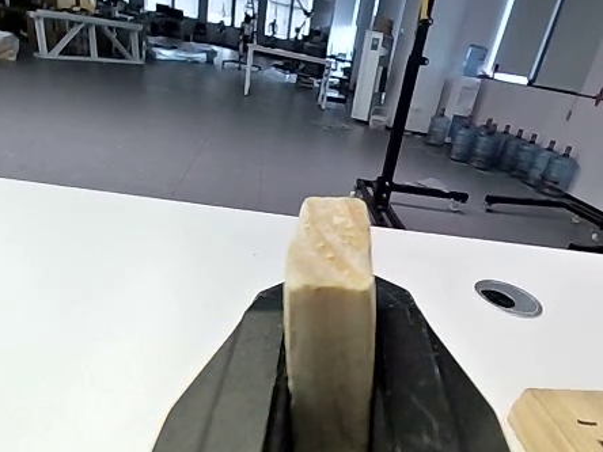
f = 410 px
est. distance the spot at pixel (99, 359) to the wooden bar at (330, 293) - 214 mm.
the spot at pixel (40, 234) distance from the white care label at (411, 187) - Not visible.
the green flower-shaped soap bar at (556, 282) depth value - No green flower-shaped soap bar visible.
